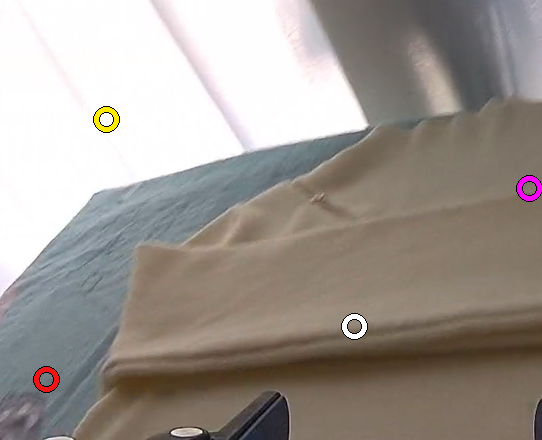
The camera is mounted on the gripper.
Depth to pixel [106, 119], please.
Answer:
I'd estimate 79.3 cm.
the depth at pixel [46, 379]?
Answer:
Depth: 47.0 cm.
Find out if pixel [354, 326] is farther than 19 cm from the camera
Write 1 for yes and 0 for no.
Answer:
1
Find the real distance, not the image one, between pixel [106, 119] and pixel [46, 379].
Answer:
Approximately 42.1 cm.
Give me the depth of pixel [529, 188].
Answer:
Around 31.4 cm.
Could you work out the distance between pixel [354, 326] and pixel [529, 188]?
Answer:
About 13.5 cm, straight-line.
